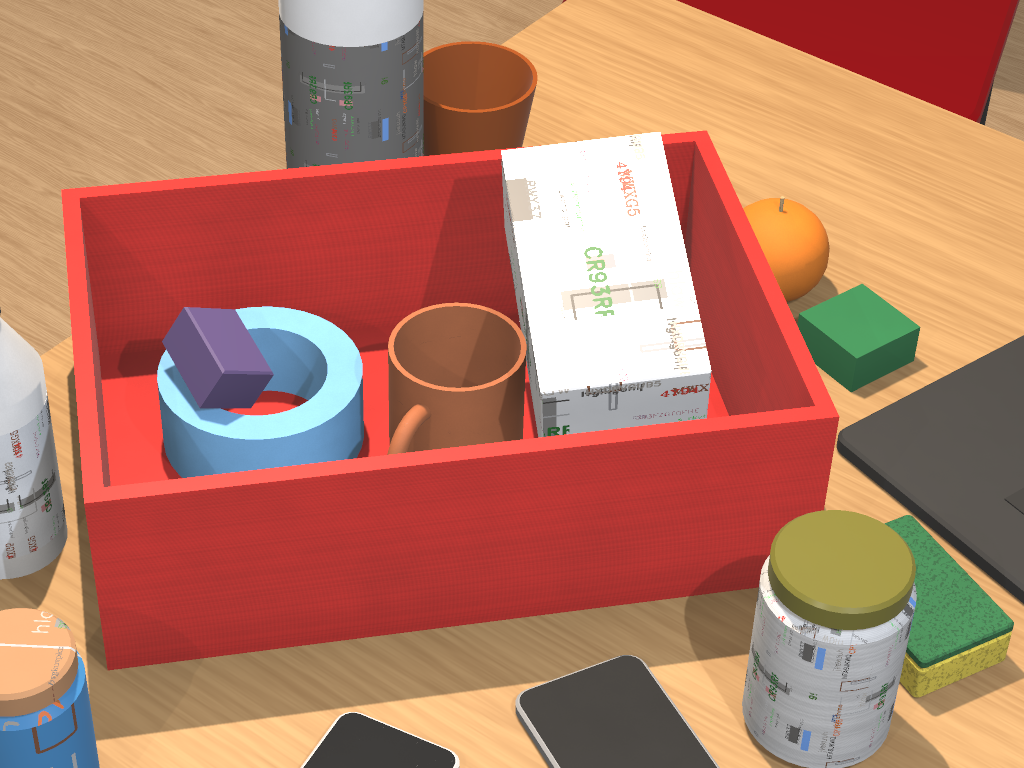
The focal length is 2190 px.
Operator: How wide is the box at pixel [603, 286], so I know how far to open the claw?
Robot: That'd be about 0.09 m.
Operator: The block at pixel [217, 358], length end to end?
Robot: Roughly 0.07 m at its longest.
Operator: Is the block at pixel [217, 358] small enough across to fit a 0.02 m opening?
Robot: Nope.
Operator: Is it the mug at pixel [455, 361] or the cup at pixel [476, 88] that's closer to the camera?
Robot: Closer: the mug
